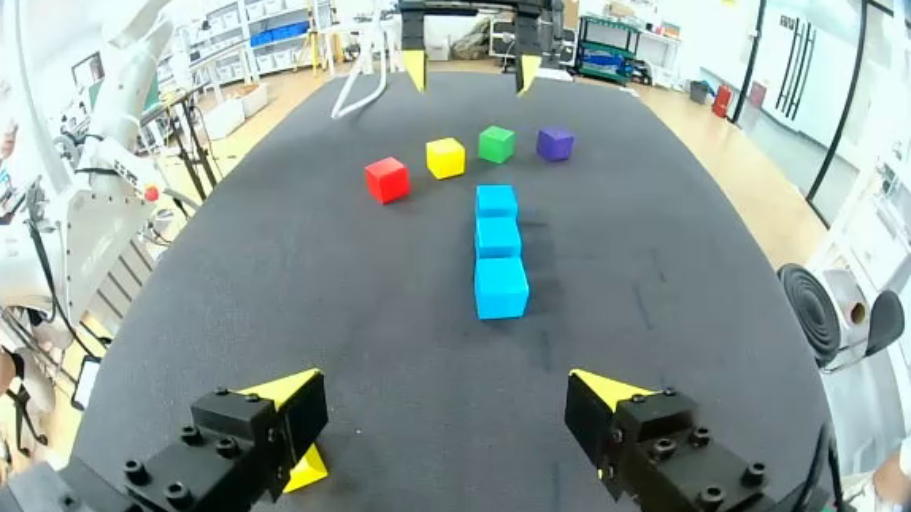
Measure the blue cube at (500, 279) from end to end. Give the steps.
Actual size ≈ 3.9 cm
Opposite edges: (500, 259), (502, 318)
Size in pixels = √((502 − 500)² + (318 − 259)²) = 59 px
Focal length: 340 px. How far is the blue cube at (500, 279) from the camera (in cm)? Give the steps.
Distance from the camera = focal length × actual size / size in pixels = 340 × 3.9 / 59 = 22.5 cm
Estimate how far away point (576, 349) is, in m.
0.207
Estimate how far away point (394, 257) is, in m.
0.263
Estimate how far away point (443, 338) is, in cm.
21.3
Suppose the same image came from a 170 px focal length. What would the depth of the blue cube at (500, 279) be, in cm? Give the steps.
Distance from the camera = focal length × actual size / size in pixels = 170 × 3.9 / 59 = 11.2 cm
